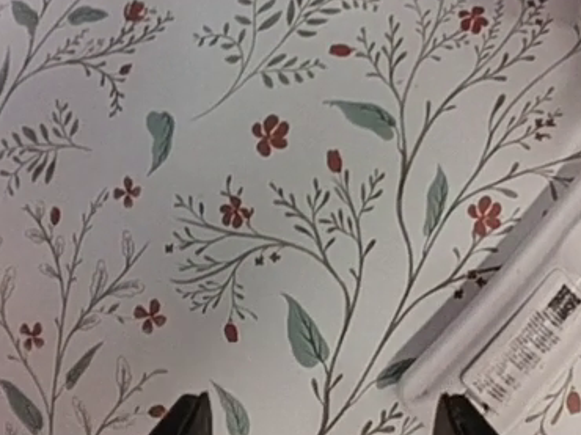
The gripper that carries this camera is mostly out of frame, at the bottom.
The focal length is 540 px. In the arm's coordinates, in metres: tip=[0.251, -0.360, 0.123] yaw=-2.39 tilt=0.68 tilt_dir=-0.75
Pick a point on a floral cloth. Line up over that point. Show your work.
Floral cloth: at (212, 84)
Spot straight below the gripper: (338, 347)
Offset right in the image ≈ -0.055 m
Offset up in the image ≈ 0.111 m
Image right, in the arm's axes = (cos(yaw), sin(yaw)) = (cos(-2.39), sin(-2.39)) = (-0.731, -0.683)
Image up, in the arm's axes = (-sin(yaw), cos(yaw)) = (0.683, -0.731)
Move = offset right * image right + offset up * image up = -0.055 * (-0.731, -0.683) + 0.111 * (0.683, -0.731) = (0.116, -0.044) m
Target = tip + move = (0.251, -0.360) + (0.116, -0.044) = (0.367, -0.404) m
Length of the move = sqrt(0.116^2 + (-0.044)^2) = 0.124 m
Lined up to begin with (within 0.02 m)? 0.124 >= 0.02, so no
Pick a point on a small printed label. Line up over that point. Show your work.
Small printed label: at (520, 350)
Spot straight below the gripper: (338, 347)
Offset right in the image ≈ 0.067 m
Offset up in the image ≈ -0.001 m
Image right, in the arm's axes = (cos(yaw), sin(yaw)) = (cos(-2.39), sin(-2.39)) = (-0.731, -0.683)
Image up, in the arm's axes = (-sin(yaw), cos(yaw)) = (0.683, -0.731)
Move = offset right * image right + offset up * image up = 0.067 * (-0.731, -0.683) + (-0.001) * (0.683, -0.731) = (-0.050, -0.045) m
Target = tip + move = (0.251, -0.360) + (-0.050, -0.045) = (0.201, -0.405) m
Length of the move = sqrt((-0.050)^2 + (-0.045)^2) = 0.067 m
Lined up to begin with (within 0.02 m)? 0.067 >= 0.02, so no
